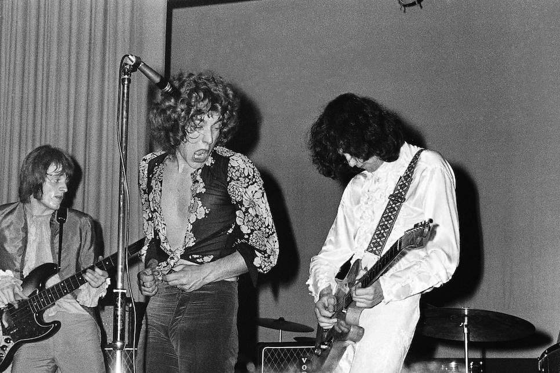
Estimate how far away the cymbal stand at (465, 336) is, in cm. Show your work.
Edges: (465, 307), (466, 372)
Real size across the view ~ 38.6 cm
Size in pixels = sqrt((466 - 465)**2 + (372 - 307)**2) = 65 px
Focal length ~ 730 px
Distance from the camera = focal length * real size / size in pixels = 730 * 38.6 / 65 = 433.5 cm
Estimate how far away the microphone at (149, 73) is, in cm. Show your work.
Edges: (126, 55), (172, 92)
Real size across the view ~ 20.5 cm
Size in pixels = sqrt((172 - 126)**2 + (92 - 55)**2) = 59 px
Distance from the camera = focal length * real size / size in pixels = 730 * 20.5 / 59 = 253.6 cm
